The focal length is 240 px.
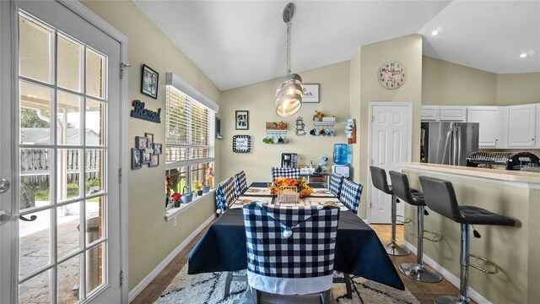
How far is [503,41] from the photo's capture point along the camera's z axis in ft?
12.0

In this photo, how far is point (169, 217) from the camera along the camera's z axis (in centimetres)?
260

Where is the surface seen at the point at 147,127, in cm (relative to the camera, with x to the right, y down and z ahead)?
(-115, -23, 223)

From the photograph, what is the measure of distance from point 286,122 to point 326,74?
125 centimetres

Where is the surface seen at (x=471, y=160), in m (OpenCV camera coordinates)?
(2.84, 0.12, 3.34)

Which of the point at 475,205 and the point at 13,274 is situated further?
the point at 475,205

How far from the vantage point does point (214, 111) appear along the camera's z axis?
14.2 ft

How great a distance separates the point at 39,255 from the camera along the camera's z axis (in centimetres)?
127

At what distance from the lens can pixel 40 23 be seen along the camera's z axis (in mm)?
1250

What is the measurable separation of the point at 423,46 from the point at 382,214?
10.1ft

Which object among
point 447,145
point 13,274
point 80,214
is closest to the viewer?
point 13,274

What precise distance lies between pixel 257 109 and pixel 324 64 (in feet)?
5.24

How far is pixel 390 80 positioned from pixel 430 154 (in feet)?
4.67

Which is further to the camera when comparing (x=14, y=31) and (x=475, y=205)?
(x=475, y=205)

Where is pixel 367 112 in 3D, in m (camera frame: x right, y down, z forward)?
(1.67, -0.67, 4.05)

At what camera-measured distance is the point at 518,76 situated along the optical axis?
179 inches

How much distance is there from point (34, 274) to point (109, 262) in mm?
545

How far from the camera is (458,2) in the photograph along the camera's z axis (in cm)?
303

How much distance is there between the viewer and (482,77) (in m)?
4.59

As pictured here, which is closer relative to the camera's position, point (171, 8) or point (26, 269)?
point (26, 269)

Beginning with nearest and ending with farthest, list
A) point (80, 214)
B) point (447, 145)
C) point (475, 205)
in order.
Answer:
point (80, 214), point (475, 205), point (447, 145)

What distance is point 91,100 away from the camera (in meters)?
1.60

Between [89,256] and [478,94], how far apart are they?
20.8ft
